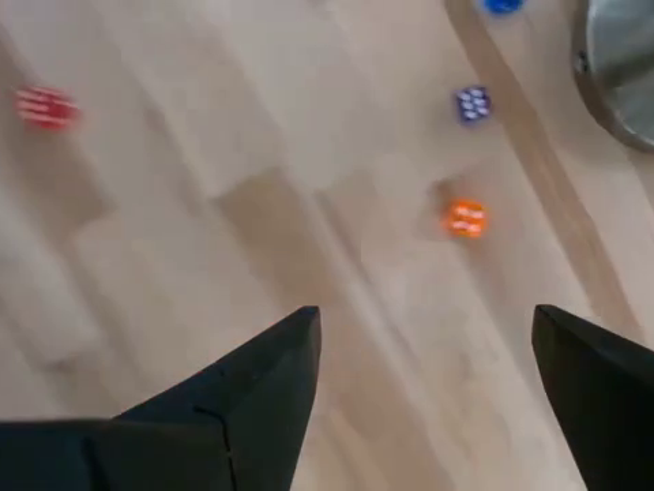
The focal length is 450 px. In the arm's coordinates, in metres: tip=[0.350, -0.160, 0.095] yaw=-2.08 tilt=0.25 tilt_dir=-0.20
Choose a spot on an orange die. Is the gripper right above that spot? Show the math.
Orange die: at (465, 218)
Going straight down, the gripper lands at: (431, 257)
Error right in the image ≈ 0.015 m
Error up in the image ≈ 0.019 m
Image right, in the arm's axes = (cos(yaw), sin(yaw)) = (cos(-2.08), sin(-2.08)) = (-0.487, -0.873)
Image up, in the arm's axes = (-sin(yaw), cos(yaw)) = (0.873, -0.487)
Move = error right × image right + error up × image up = 0.015 × (-0.487, -0.873) + 0.019 × (0.873, -0.487) = (0.009, -0.022) m
New position = tip + move = (0.350, -0.160) + (0.009, -0.022) = (0.359, -0.182) m
Distance to move = √(0.009² + (-0.022)²) = 0.024 m
Lined up (within 0.02 m)? 0.024 ≥ 0.02, so no
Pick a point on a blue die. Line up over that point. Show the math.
Blue die: at (473, 102)
Going straight down, the gripper lands at: (431, 257)
Error right in the image ≈ 0.017 m
Error up in the image ≈ 0.070 m
Image right, in the arm's axes = (cos(yaw), sin(yaw)) = (cos(-2.08), sin(-2.08)) = (-0.487, -0.873)
Image up, in the arm's axes = (-sin(yaw), cos(yaw)) = (0.873, -0.487)
Move = error right × image right + error up × image up = 0.017 × (-0.487, -0.873) + 0.070 × (0.873, -0.487) = (0.053, -0.049) m
New position = tip + move = (0.350, -0.160) + (0.053, -0.049) = (0.403, -0.209) m
Distance to move = √(0.053² + (-0.049)²) = 0.072 m
Lined up to begin with (within 0.02 m)? 0.072 ≥ 0.02, so no
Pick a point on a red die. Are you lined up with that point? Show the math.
Red die: at (45, 107)
Going straight down, the gripper lands at: (431, 257)
Error right in the image ≈ -0.174 m
Error up in the image ≈ 0.069 m
Image right, in the arm's axes = (cos(yaw), sin(yaw)) = (cos(-2.08), sin(-2.08)) = (-0.487, -0.873)
Image up, in the arm's axes = (-sin(yaw), cos(yaw)) = (0.873, -0.487)
Move = error right × image right + error up × image up = -0.174 × (-0.487, -0.873) + 0.069 × (0.873, -0.487) = (0.145, 0.118) m
New position = tip + move = (0.350, -0.160) + (0.145, 0.118) = (0.495, -0.042) m
Distance to move = √(0.145² + 0.118²) = 0.187 m
Lined up (within 0.02 m)? 0.187 ≥ 0.02, so no
